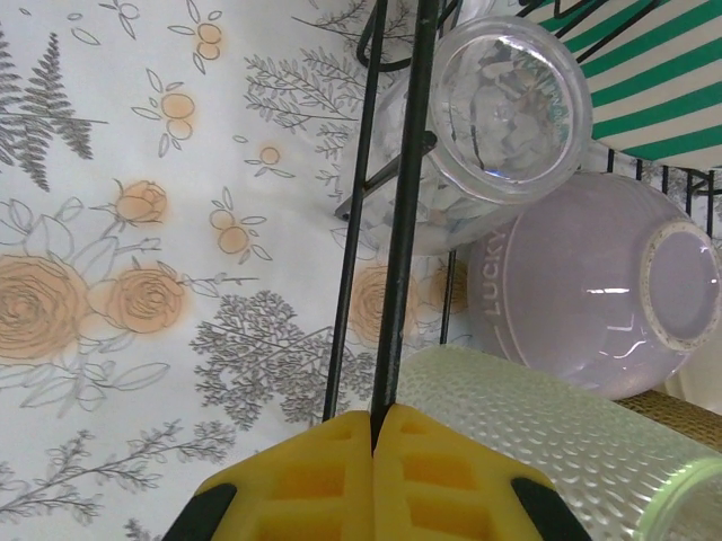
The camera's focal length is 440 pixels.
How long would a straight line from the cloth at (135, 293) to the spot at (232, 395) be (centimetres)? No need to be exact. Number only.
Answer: 6
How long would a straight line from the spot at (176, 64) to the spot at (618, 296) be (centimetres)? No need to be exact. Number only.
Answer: 20
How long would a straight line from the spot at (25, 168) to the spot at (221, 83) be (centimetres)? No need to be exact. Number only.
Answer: 8
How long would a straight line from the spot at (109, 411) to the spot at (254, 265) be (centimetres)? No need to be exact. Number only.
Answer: 8
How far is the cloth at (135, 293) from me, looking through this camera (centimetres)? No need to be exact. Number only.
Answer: 18
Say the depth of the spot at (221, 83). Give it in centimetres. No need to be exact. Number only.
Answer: 19
